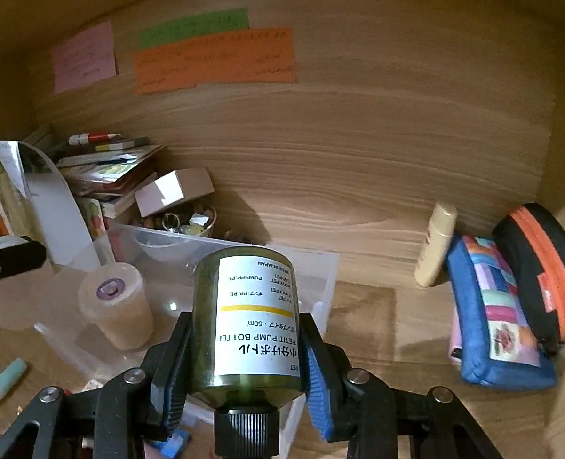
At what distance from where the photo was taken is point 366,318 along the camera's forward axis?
0.932ft

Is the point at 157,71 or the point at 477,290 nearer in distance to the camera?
the point at 477,290

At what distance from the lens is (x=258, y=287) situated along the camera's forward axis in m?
0.09

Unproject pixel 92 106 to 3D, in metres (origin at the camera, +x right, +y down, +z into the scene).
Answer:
(-0.272, -0.191, 0.337)

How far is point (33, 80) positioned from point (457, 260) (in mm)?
684

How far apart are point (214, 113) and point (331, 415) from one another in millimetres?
328

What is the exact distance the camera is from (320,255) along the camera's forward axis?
24.8 centimetres

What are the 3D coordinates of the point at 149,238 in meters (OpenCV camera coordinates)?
(-0.145, 0.008, 0.296)

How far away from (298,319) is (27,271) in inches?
6.50

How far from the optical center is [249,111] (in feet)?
1.02

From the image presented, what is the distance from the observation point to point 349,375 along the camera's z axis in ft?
0.25

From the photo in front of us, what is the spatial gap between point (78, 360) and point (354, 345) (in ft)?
0.80

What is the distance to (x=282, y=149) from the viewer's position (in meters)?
0.33

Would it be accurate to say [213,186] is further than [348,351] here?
Yes

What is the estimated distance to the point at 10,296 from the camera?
119 mm

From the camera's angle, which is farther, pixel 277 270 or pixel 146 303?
pixel 146 303

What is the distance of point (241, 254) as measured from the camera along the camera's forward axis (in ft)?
0.33
